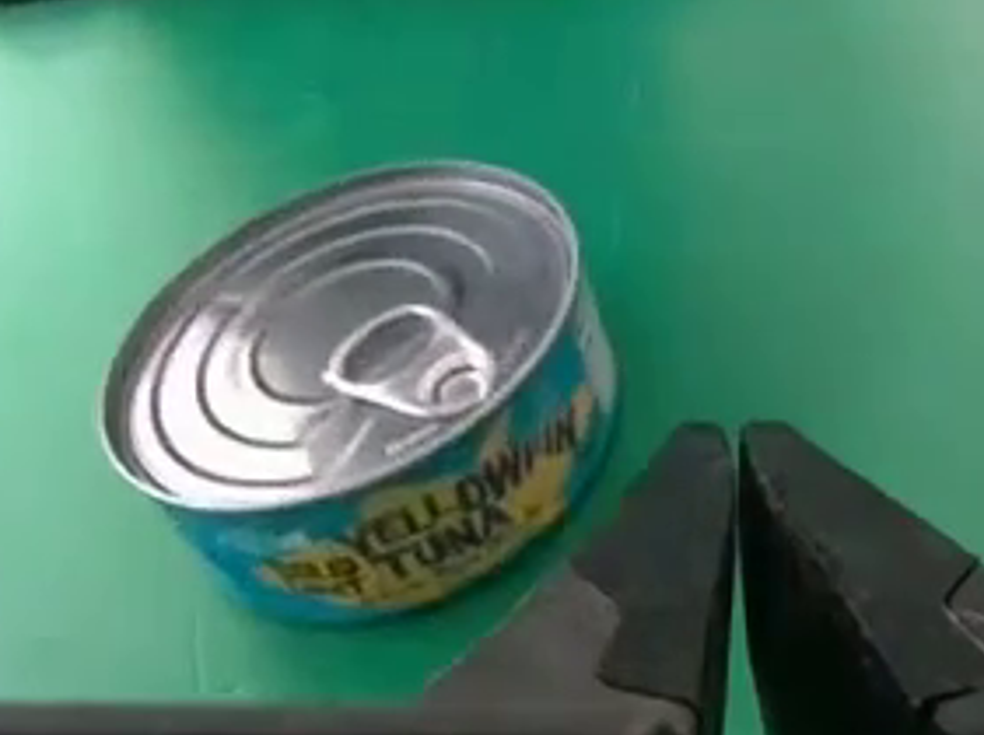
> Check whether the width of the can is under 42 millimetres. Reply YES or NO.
NO
